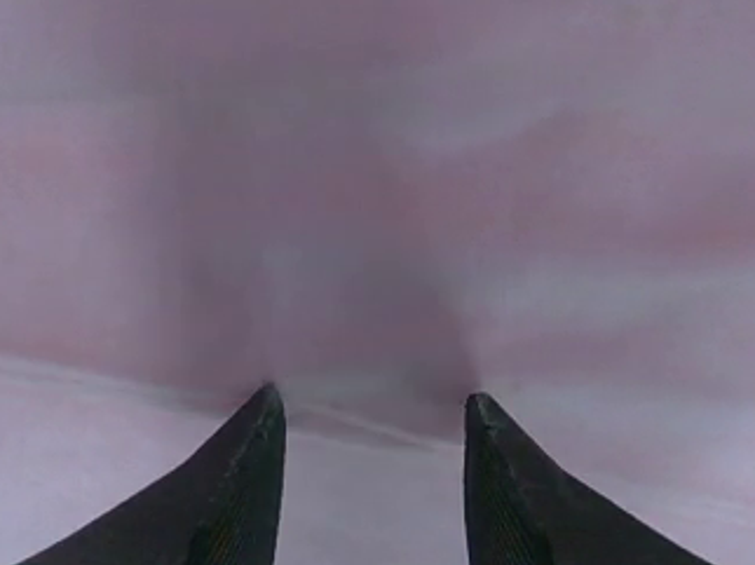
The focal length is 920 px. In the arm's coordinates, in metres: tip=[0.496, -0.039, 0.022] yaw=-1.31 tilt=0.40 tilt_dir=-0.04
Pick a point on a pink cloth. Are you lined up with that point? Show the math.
Pink cloth: at (90, 76)
Where the gripper would land: (366, 388)
Error right in the picture ~ -0.038 m
Error up in the picture ~ 0.055 m
Picture right, in the arm's axes = (cos(yaw), sin(yaw)) = (cos(-1.31), sin(-1.31)) = (0.258, -0.966)
Picture up, in the arm's axes = (-sin(yaw), cos(yaw)) = (0.966, 0.258)
Move = error right * picture right + error up * picture up = -0.038 * (0.258, -0.966) + 0.055 * (0.966, 0.258) = (0.043, 0.051) m
Goal = tip + move = (0.496, -0.039) + (0.043, 0.051) = (0.539, 0.012) m
Distance to move = sqrt(0.043**2 + 0.051**2) = 0.067 m
Lined up (within 0.02 m)? 0.067 >= 0.02, so no
